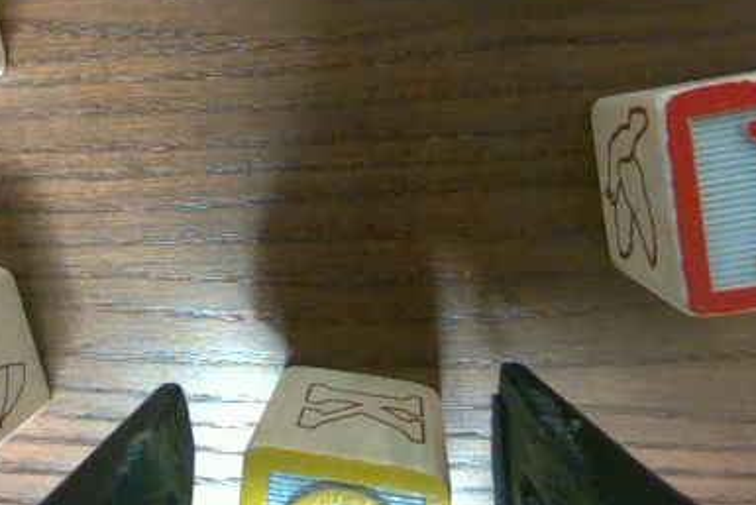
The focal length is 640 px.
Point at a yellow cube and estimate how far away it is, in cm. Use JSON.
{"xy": [346, 466], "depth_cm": 9.0}
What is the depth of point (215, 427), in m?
0.124
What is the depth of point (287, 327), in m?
0.120
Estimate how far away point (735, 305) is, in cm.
8.0
